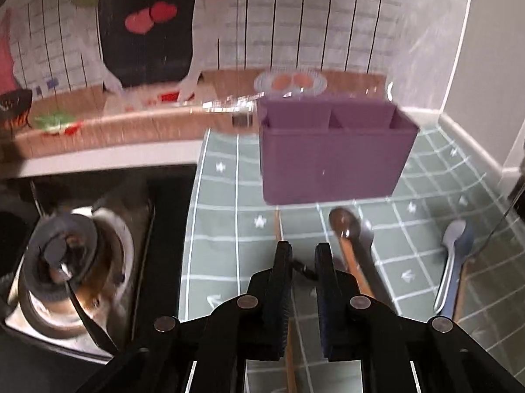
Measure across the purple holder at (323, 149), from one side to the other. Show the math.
True size ~ 13.4 cm
Opposite edges: (337, 96), (340, 200)
Apparent size = sqrt((340 - 337)**2 + (200 - 96)**2) = 104 px
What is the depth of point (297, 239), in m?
0.291
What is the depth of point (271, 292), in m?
0.089
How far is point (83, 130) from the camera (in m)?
0.363
